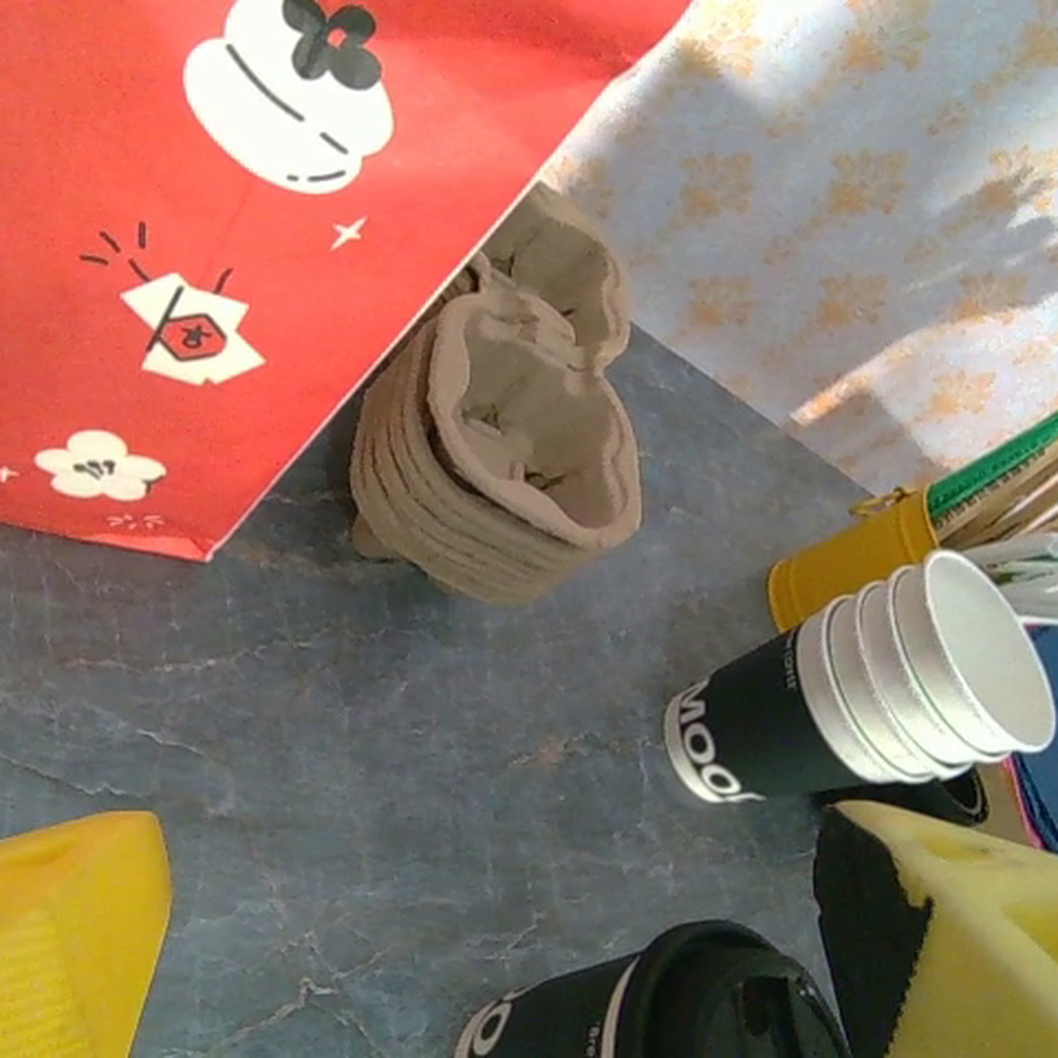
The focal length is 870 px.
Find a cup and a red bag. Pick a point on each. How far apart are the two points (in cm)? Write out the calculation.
Cup: pixel (968, 651), depth ≈ 36.2 cm
Red bag: pixel (206, 203), depth ≈ 18.7 cm
Difference across the image ≈ 29.2 cm
Depth difference = 36.2 − 18.7 = 17.5 cm
Distance = √(difference across the image² + depth difference²) = √(29.2² + 17.5²) = 34.0 cm
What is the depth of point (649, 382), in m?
0.603
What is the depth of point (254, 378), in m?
0.239
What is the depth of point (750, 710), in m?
0.408
